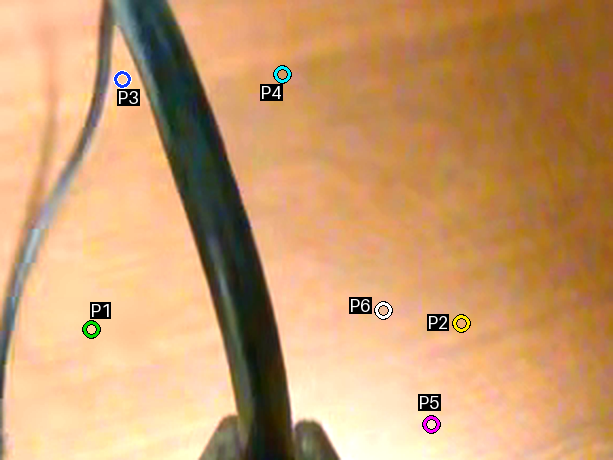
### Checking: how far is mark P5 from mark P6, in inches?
2.7

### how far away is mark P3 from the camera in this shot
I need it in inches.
14.9

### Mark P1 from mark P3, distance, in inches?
5.4

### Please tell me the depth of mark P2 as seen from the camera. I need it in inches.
15.6

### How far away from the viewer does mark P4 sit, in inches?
15.5

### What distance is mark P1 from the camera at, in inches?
14.1

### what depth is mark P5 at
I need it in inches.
15.2

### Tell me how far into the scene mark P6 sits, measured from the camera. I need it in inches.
15.3

